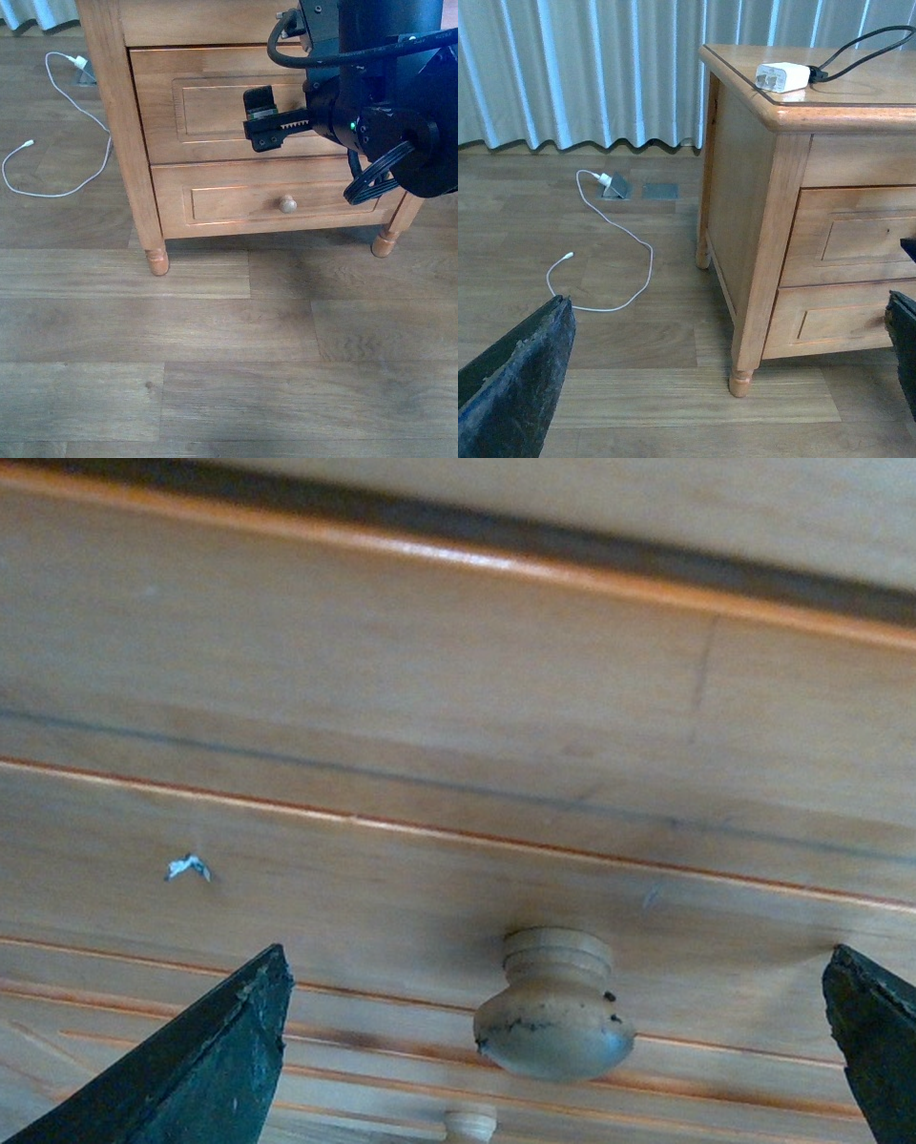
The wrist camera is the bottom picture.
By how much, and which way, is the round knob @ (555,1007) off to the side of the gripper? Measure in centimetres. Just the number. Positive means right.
0.1
